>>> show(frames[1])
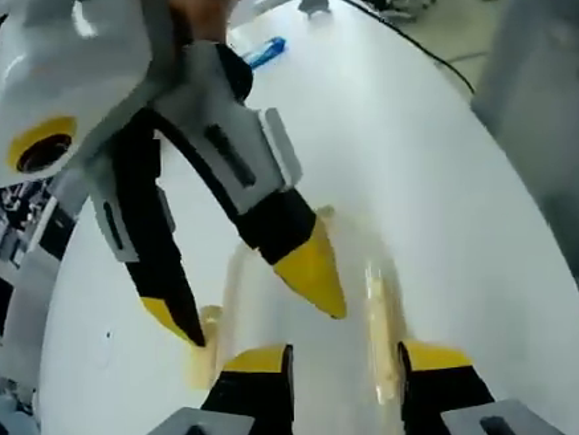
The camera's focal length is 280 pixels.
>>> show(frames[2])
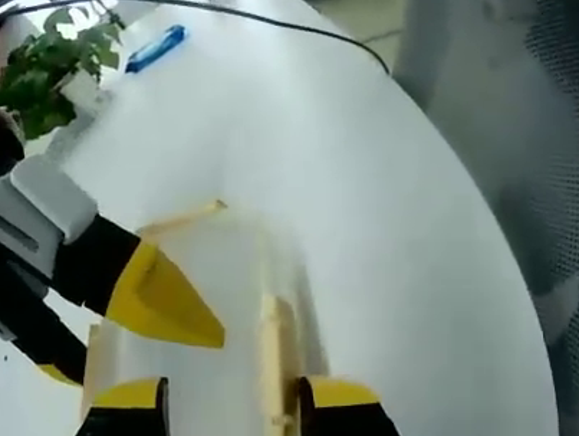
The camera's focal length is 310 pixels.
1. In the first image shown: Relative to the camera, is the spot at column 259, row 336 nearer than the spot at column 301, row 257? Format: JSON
{"result": false}
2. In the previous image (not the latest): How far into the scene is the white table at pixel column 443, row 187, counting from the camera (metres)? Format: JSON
{"result_m": 0.232}
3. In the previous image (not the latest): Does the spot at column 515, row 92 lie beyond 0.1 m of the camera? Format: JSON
{"result": true}
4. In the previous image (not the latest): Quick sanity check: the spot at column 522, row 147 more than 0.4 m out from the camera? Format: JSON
{"result": false}
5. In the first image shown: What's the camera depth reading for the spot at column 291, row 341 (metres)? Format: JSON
{"result_m": 0.225}
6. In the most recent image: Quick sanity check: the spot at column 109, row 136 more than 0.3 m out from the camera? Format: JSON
{"result": true}
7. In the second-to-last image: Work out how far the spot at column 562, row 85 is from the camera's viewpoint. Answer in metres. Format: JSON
{"result_m": 0.142}
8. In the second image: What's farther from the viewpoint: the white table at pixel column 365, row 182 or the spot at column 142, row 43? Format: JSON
{"result": "spot at column 142, row 43"}
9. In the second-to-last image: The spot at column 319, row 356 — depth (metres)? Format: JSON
{"result_m": 0.205}
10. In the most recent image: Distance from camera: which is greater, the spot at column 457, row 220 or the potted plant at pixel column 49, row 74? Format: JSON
{"result": "potted plant at pixel column 49, row 74"}
